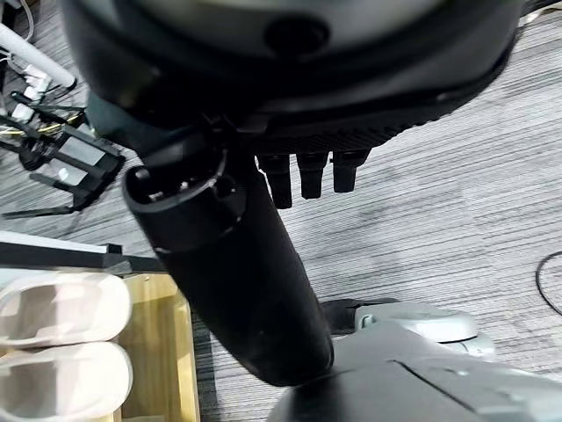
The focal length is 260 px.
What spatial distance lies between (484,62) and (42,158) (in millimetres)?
1174

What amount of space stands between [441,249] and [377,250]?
122mm

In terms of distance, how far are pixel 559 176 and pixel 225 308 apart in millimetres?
707

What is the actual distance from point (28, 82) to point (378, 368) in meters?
1.330

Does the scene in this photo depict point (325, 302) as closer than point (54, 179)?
Yes

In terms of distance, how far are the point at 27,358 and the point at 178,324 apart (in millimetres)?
244

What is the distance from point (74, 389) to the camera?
1.074 feet

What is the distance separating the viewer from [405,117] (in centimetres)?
6.0

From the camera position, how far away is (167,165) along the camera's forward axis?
0.213 feet

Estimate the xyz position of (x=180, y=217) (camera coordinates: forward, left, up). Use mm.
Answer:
(65, 24, 0)

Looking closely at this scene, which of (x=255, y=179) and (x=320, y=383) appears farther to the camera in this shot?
(x=320, y=383)

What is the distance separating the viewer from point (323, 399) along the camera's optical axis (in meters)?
0.096

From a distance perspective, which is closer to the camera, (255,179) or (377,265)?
(255,179)

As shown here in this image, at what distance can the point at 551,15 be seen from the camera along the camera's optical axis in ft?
1.884

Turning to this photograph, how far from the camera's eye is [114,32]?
0.044 meters

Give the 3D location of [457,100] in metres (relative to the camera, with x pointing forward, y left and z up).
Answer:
(0.057, -0.038, 0.025)

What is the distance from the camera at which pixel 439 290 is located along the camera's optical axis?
0.520 metres

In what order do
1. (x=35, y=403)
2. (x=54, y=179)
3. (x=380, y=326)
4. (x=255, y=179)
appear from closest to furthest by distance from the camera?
(x=255, y=179), (x=380, y=326), (x=35, y=403), (x=54, y=179)

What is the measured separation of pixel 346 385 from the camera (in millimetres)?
103

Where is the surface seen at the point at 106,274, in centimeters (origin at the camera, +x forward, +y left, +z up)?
(40.1, 26.0, -8.4)

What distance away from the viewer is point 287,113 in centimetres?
5.7

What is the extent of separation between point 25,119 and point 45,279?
90.1 centimetres

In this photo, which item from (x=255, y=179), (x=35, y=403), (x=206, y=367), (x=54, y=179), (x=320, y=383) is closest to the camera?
(x=255, y=179)
